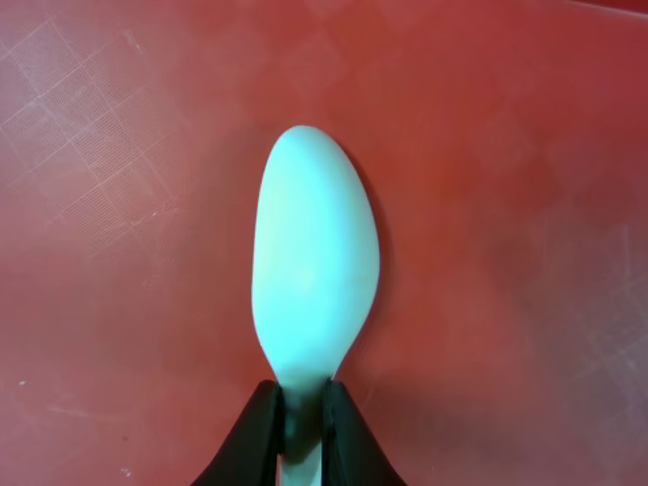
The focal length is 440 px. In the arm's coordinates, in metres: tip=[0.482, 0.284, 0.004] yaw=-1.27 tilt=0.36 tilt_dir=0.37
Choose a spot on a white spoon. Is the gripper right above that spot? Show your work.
White spoon: pixel (317, 242)
Spot straight below the gripper: (298, 402)
Error right in the picture ≈ 0.004 m
Error up in the picture ≈ 0.034 m
Picture right, in the arm's axes = (cos(yaw), sin(yaw)) = (cos(-1.27), sin(-1.27)) = (0.296, -0.955)
Picture up, in the arm's axes = (-sin(yaw), cos(yaw)) = (0.955, 0.296)
Move = error right * picture right + error up * picture up = 0.004 * (0.296, -0.955) + 0.034 * (0.955, 0.296) = (0.034, 0.006) m
New position = tip + move = (0.482, 0.284) + (0.034, 0.006) = (0.516, 0.290) m
Distance to move = sqrt(0.034^2 + 0.006^2) = 0.035 m
Lined up (within 0.02 m)? 0.035 >= 0.02, so no
